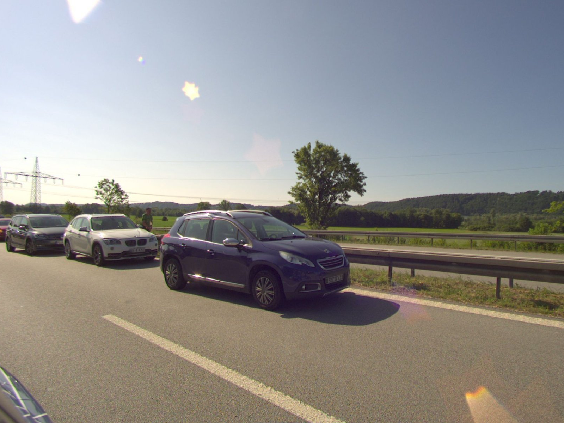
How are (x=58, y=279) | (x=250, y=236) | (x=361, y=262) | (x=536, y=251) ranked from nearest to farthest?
(x=250, y=236)
(x=361, y=262)
(x=58, y=279)
(x=536, y=251)

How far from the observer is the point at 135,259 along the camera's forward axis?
10644mm

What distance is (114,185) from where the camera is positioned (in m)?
66.4

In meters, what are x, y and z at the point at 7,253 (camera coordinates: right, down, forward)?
(-11.55, 1.74, 15.11)

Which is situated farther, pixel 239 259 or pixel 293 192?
pixel 293 192

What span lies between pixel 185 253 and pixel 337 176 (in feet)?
93.5

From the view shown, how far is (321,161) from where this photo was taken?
96.5 ft

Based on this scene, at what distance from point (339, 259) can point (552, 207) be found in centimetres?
1931

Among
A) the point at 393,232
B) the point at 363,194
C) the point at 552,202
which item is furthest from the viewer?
the point at 363,194

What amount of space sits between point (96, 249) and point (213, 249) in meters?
6.14

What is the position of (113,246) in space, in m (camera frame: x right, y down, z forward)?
(-4.91, 1.00, 10.38)

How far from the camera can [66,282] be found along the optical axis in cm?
813

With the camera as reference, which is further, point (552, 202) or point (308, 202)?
point (308, 202)

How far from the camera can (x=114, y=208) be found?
6473 cm

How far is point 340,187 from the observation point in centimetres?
2844

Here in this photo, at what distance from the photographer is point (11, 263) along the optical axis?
466 inches

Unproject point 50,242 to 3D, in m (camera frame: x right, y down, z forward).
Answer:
(-9.03, 1.19, 13.97)

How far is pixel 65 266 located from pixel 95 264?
104cm

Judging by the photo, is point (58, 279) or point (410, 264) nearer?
point (410, 264)

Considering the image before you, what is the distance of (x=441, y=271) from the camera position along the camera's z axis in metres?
6.30

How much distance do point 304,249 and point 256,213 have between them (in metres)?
1.89

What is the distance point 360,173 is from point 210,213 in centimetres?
2422

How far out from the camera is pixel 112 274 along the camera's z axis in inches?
358
